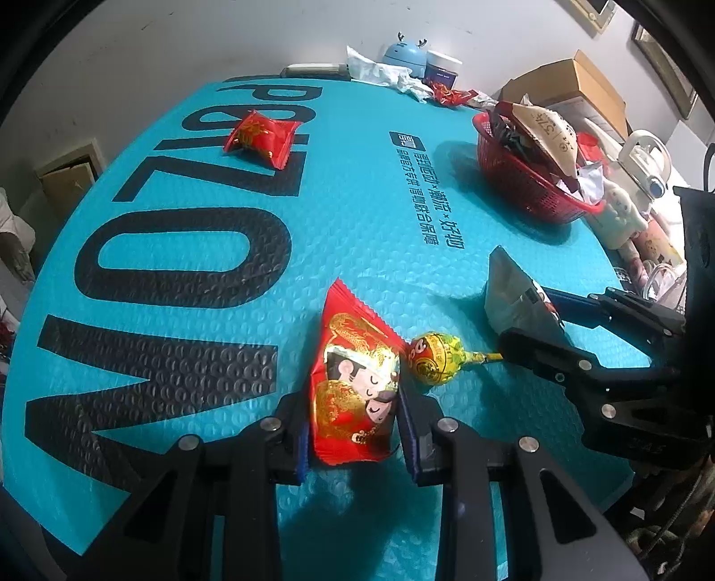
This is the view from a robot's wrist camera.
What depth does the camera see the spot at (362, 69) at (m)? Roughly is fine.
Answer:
0.36 meters from the camera.
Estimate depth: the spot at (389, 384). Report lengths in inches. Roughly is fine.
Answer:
Its depth is about 4 inches.
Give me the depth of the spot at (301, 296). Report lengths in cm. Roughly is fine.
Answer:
15 centimeters or so.
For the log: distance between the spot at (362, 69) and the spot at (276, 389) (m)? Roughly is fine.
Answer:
The distance is about 0.52 meters.
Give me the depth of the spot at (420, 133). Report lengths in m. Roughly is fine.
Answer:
About 0.29 meters.
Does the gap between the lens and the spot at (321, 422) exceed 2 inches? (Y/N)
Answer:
Y
